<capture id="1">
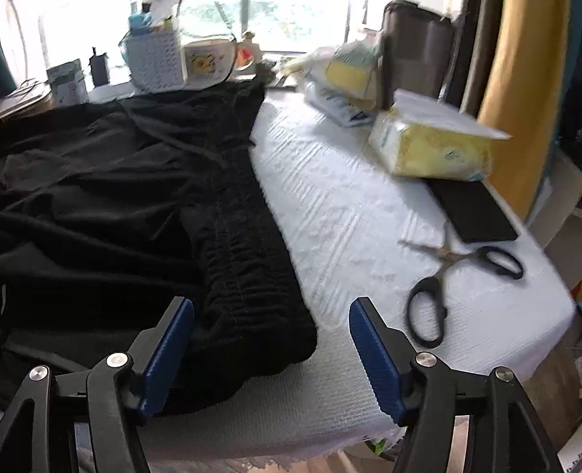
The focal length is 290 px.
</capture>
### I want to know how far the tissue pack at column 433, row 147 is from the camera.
It's about 21.8 cm away.

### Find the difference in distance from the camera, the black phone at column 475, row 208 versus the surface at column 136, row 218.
Estimated 5.7 cm.

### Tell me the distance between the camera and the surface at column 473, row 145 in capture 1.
Looks like 21.7 cm.

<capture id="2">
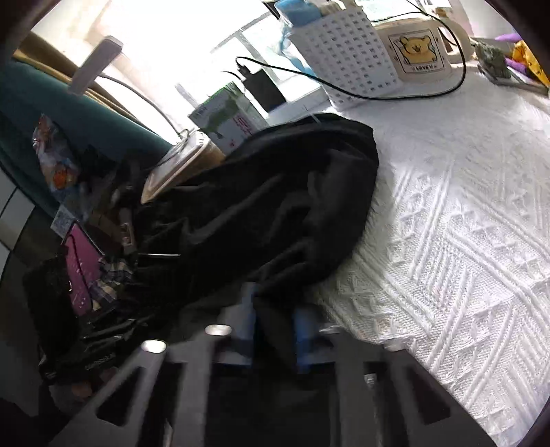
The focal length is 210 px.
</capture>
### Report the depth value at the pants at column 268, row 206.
About 14.7 cm.

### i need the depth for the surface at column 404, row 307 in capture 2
It's about 8.4 cm away.

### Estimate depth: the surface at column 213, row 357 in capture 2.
The surface at column 213, row 357 in capture 2 sits about 6.3 cm away.

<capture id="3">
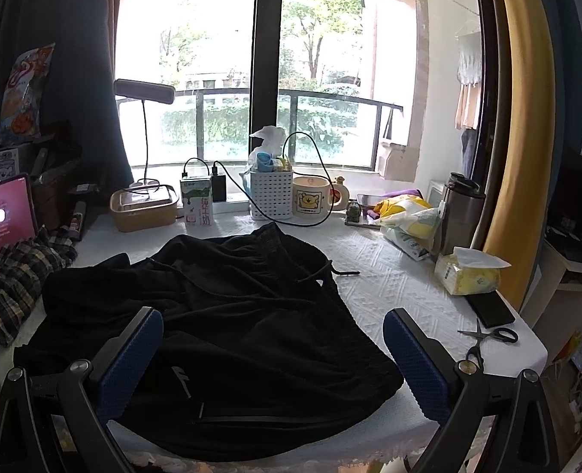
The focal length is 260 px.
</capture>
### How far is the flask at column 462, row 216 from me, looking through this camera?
Maybe 39.9 cm.

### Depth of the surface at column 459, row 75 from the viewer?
The depth is 129.5 cm.

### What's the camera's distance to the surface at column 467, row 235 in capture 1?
Estimated at 19.8 cm.

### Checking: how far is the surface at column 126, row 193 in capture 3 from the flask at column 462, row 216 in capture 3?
Straight line: 71.6 cm.

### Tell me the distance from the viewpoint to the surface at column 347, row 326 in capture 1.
About 15.3 cm from the camera.

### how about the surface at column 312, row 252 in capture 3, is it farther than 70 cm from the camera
no

